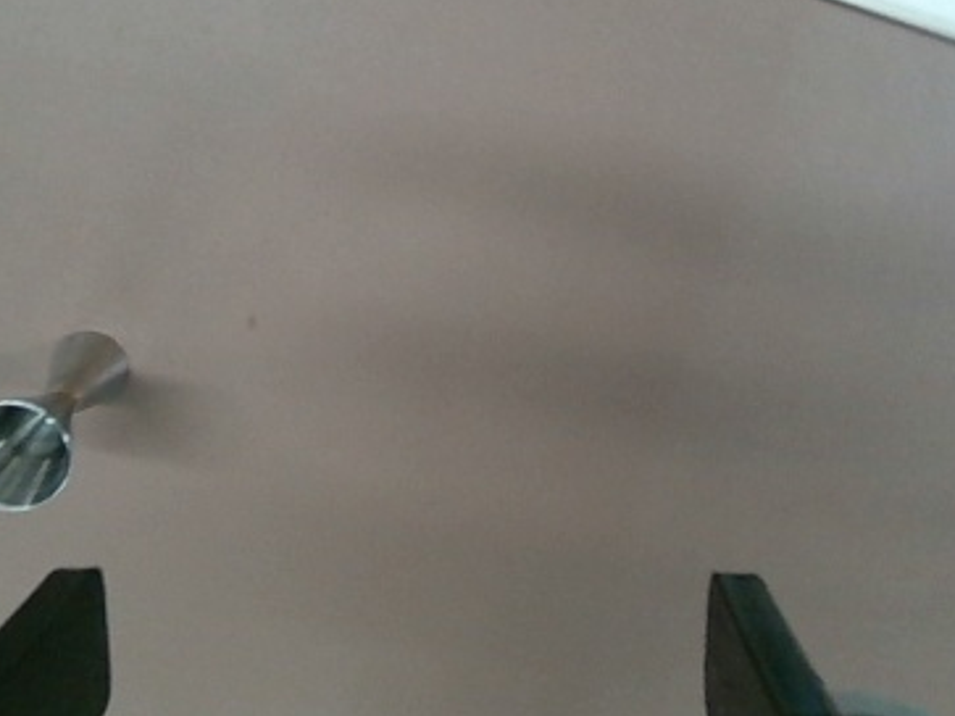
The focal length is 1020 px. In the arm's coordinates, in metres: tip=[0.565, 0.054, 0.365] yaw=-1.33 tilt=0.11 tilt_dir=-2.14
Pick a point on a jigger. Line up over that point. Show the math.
Jigger: pixel (17, 446)
Where the gripper would land: (395, 248)
Offset right in the picture ≈ -0.160 m
Offset up in the picture ≈ -0.061 m
Picture right, in the arm's axes = (cos(yaw), sin(yaw)) = (cos(-1.33), sin(-1.33)) = (0.238, -0.971)
Picture up, in the arm's axes = (-sin(yaw), cos(yaw)) = (0.971, 0.238)
Move = offset right · picture right + offset up · picture up = -0.160 · (0.238, -0.971) + (-0.061) · (0.971, 0.238) = (-0.097, 0.141) m
New position = tip + move = (0.565, 0.054) + (-0.097, 0.141) = (0.468, 0.195) m
Length of the move = √((-0.097)² + 0.141²) = 0.171 m
Lined up to begin with (within 0.02 m)? 0.171 ≥ 0.02, so no
